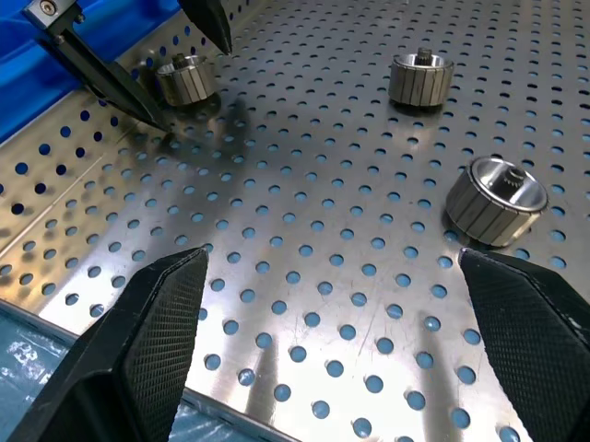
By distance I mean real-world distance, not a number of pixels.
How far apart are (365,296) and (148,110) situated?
16.1 centimetres

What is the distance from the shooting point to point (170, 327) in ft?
0.243

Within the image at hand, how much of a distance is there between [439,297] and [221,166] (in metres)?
0.134

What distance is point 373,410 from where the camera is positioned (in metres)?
0.127

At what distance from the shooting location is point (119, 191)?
0.670 ft

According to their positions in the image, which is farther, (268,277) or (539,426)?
(268,277)

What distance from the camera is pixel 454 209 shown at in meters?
0.167

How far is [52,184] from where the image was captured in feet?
0.652

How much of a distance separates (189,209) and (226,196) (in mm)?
20

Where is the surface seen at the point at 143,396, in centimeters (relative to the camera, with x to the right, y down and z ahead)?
(-2.5, 2.9, 6.2)

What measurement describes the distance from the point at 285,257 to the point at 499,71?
204 mm

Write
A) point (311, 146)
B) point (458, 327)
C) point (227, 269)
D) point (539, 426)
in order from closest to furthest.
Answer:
point (539, 426), point (458, 327), point (227, 269), point (311, 146)

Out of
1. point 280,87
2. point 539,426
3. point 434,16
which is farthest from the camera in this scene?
point 434,16

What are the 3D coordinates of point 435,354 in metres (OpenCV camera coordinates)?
(0.055, 0.049, 0.136)

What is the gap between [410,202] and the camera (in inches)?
7.18

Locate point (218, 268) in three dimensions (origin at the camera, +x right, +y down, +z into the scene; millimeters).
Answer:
(-32, 20, 167)

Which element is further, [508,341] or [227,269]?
[227,269]

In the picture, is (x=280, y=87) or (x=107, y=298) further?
(x=280, y=87)

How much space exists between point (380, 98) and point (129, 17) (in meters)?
0.168

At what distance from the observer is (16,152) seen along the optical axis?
17.8 cm

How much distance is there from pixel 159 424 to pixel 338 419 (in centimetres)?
7.7

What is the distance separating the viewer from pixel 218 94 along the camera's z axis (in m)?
0.257

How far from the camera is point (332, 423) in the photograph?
0.411 feet
